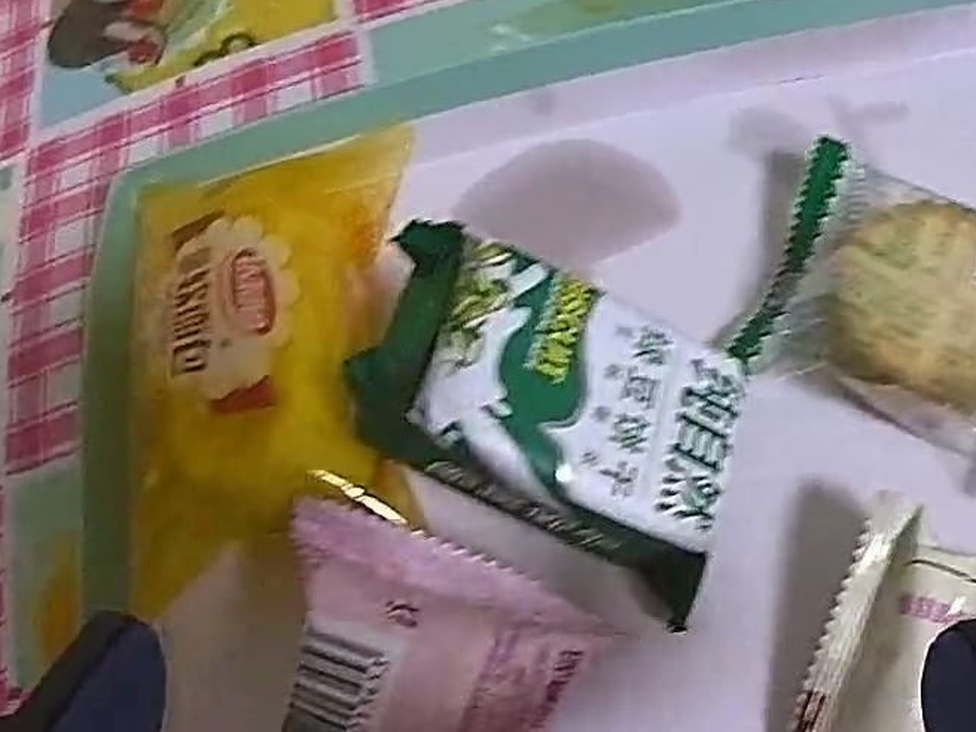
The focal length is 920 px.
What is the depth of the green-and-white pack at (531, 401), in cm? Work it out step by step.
Physical size ≈ 7.0 cm
Opposite edges: (388, 326), (718, 500)
Size in the image = √((718 - 388)² + (500 - 326)²) = 373 px
Depth = focal length × physical size / size in the image = 920 × 7.0 / 373 = 17.3 cm
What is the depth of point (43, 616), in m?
0.20
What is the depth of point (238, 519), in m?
0.17
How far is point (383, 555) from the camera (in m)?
0.16
